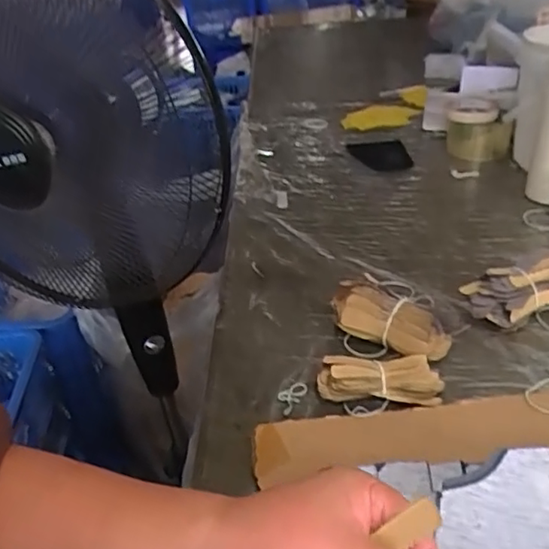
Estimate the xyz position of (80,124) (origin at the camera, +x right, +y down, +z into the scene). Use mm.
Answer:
(-187, -144, 564)

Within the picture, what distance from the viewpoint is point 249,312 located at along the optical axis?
0.644 metres

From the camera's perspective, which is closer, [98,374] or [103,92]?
[103,92]

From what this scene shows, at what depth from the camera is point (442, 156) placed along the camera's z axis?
99.3cm

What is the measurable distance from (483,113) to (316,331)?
581 mm

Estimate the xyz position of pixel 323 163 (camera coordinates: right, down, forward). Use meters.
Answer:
(0.083, -0.190, 1.007)

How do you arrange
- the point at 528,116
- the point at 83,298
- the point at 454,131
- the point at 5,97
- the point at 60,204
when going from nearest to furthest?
1. the point at 5,97
2. the point at 60,204
3. the point at 83,298
4. the point at 528,116
5. the point at 454,131

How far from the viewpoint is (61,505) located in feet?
1.160

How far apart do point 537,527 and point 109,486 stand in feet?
0.906

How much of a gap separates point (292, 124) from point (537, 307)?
2.303ft

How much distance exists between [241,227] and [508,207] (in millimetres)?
381

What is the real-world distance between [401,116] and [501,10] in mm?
524

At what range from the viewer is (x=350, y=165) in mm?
994

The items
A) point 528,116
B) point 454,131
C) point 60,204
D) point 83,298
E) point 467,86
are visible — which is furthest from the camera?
point 467,86

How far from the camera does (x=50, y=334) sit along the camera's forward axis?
3.423ft

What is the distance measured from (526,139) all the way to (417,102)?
35.1 centimetres

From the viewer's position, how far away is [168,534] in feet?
1.070

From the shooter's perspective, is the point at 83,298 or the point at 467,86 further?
the point at 467,86

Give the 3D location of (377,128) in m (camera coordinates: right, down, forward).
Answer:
(0.196, -0.277, 1.119)

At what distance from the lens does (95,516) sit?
1.123 feet

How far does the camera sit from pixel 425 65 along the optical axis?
142.1cm

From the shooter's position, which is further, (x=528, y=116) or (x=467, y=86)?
(x=467, y=86)

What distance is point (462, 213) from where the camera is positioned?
83.4 cm
